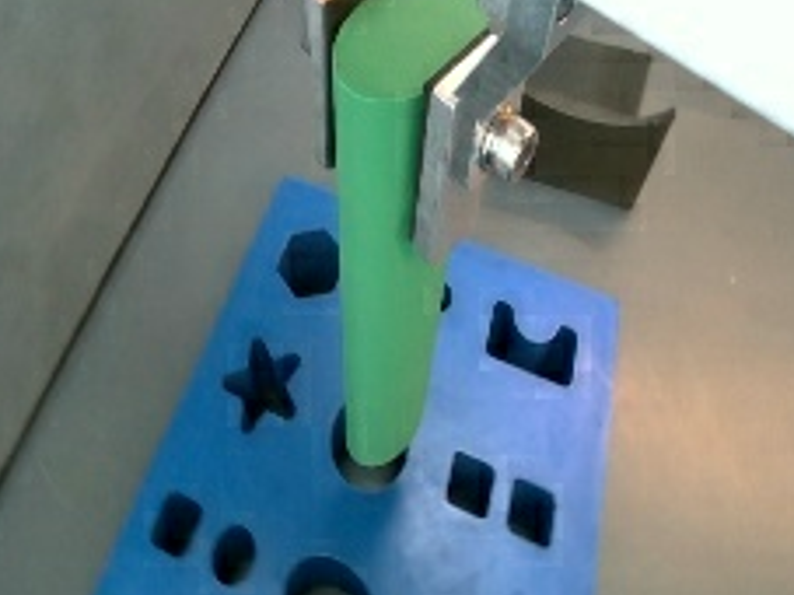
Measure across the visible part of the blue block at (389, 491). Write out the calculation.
Physical size ≈ 22.7 cm
Edges: (178, 409), (592, 570)
Size in pixels = √((592 - 178)² + (570 - 409)²) = 444 px
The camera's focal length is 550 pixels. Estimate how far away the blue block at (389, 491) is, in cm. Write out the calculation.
Distance = focal length · physical size / size in pixels = 550 · 22.7 / 444 = 28.1 cm
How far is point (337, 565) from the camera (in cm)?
27.9
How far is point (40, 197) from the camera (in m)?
0.373
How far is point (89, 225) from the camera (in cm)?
39.7
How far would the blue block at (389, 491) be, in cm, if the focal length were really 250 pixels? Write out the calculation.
Distance = focal length · physical size / size in pixels = 250 · 22.7 / 444 = 12.8 cm
